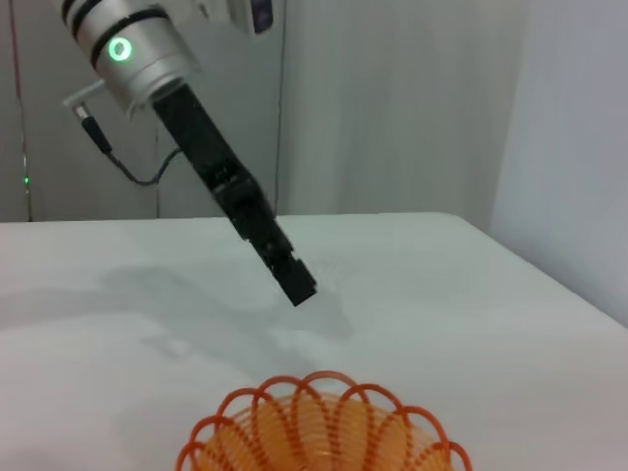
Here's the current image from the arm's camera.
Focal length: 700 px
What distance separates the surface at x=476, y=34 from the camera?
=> Around 1.041 metres
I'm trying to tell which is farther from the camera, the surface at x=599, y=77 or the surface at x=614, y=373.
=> The surface at x=599, y=77
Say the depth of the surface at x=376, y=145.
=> Around 1.440 metres
